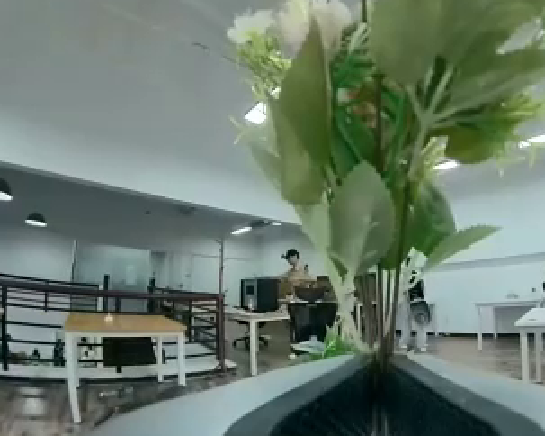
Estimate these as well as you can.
Question: At what distance from the camera does the point at (486, 258) appear? Round it. Answer in a sentence.
Answer: Along the camera's viewing axis, the point at (486, 258) is 13 ft out.

Question: Tell me the distance from the camera to the point at (173, 272). Round it. Answer in a sentence.
Answer: The distance from the camera to the point at (173, 272) is 15 ft.

Question: Estimate the distance between the camera and the point at (211, 263). Round it. Answer in a sentence.
Answer: In this image, the depth of the point at (211, 263) is roughly 16 ft.

Question: Give me the depth of the point at (177, 283). Round it. Answer in a sentence.
Answer: The point at (177, 283) sits 15 ft from the camera.

